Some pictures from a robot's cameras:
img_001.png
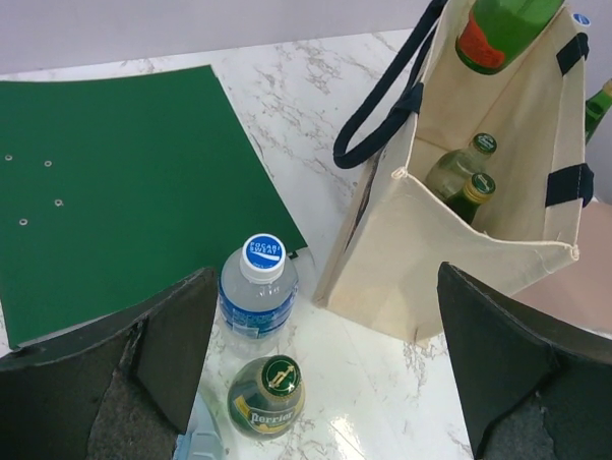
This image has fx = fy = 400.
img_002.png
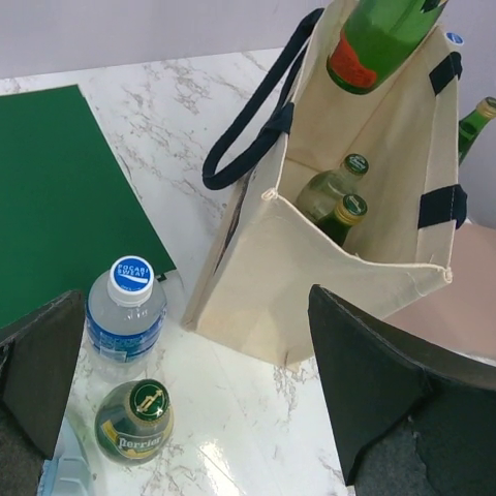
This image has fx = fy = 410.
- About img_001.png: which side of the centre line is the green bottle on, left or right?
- right
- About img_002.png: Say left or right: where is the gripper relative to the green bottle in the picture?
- left
